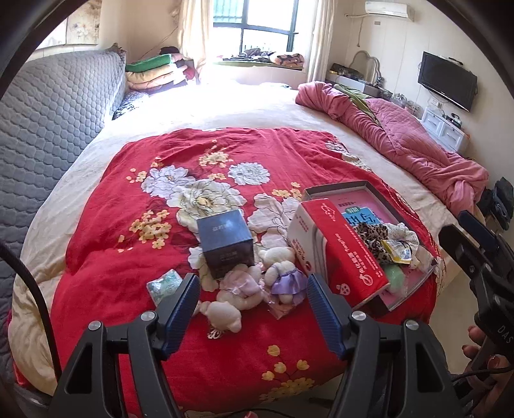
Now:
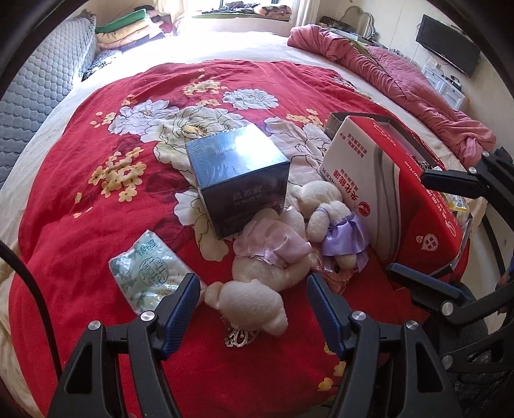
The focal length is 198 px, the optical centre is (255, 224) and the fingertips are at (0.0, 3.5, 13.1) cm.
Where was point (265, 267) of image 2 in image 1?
[232, 295]
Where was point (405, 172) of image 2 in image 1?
[331, 243]
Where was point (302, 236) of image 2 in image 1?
[257, 281]
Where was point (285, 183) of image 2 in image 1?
[253, 250]
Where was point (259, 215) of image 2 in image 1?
[235, 268]
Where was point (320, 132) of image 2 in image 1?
[296, 205]
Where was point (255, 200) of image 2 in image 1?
[234, 258]
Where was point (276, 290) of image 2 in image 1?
[237, 309]
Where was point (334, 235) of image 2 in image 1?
[279, 282]
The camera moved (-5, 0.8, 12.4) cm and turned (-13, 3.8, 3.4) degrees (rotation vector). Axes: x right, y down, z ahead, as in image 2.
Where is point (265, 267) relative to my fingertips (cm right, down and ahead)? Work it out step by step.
Match in image 1: (232, 295)
Lens distortion: small
Corrected for the turn = (232, 295) rotated by (13, -3.8, -3.4) degrees = (223, 249)
Parallax in x = 223 - 265 = -42 px
Pixels from centre = 223 - 255 = -32 px
Depth = (focal length * move right - pixels from centre * move ahead) / parallax = (198 * (-5) - (-32) * 12.4) / (-42) = (-990 - (-396.8)) / (-42) = -593.2 / (-42) = 14.1 cm
Right of the camera = (x - centre x) * depth / focal length = (265 - 255) * 14.1 / 198 = 0.7 cm
Down from the camera = (y - centre y) * depth / focal length = (267 - 224) * 14.1 / 198 = 3.1 cm
From the fingertips = (right, down, depth) - fingertips = (0.7, 3.1, 14.1) - (0.0, 3.5, 13.1) = (0.7, -0.4, 1.0) cm
Between the fingers? maybe
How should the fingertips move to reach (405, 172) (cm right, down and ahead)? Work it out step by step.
Match in image 1: (331, 243)
Lens distortion: too large to triangulate
Estimated depth: about 13.5 cm
Right of the camera: about 13.5 cm
Down from the camera: about -4.7 cm
From the fingertips = (right, down, depth) - fingertips = (13.5, -4.7, 13.5) - (0.0, 3.5, 13.1) = (13.5, -8.2, 0.4) cm
Between the fingers? no
